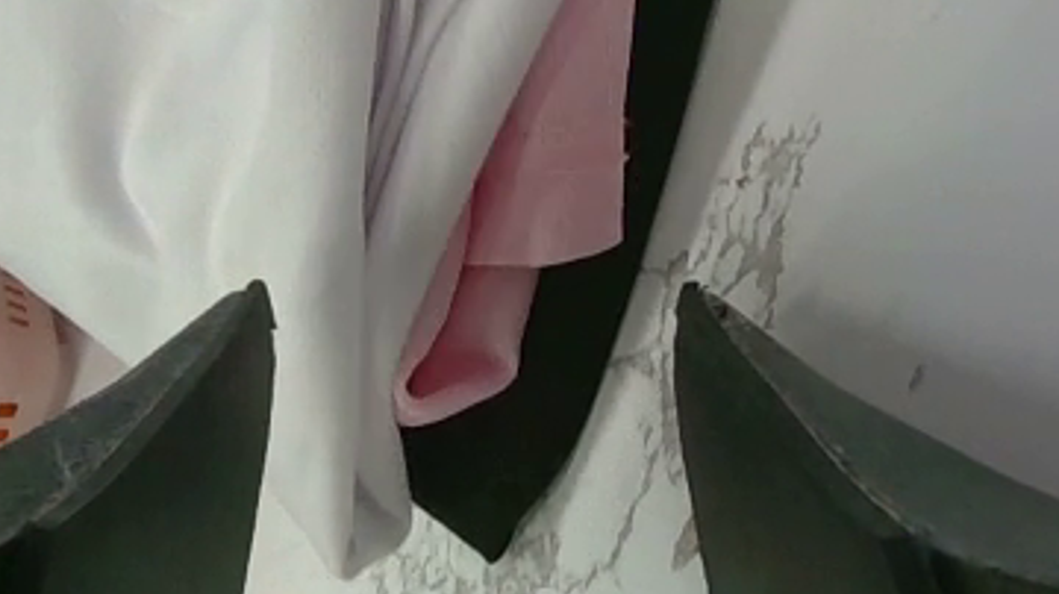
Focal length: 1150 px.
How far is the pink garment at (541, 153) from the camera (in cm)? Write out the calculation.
Actual span ≈ 2.0 cm
Edges: (498, 133), (621, 190)
Span in pixels = sqrt((621 - 498)^2 + (190 - 133)^2) = 136 px
Depth = focal length * actual span / span in pixels = 1150 * 2.0 / 136 = 16.9 cm
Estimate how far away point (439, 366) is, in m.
0.180
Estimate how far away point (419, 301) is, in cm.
17.2
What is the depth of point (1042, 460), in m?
0.119
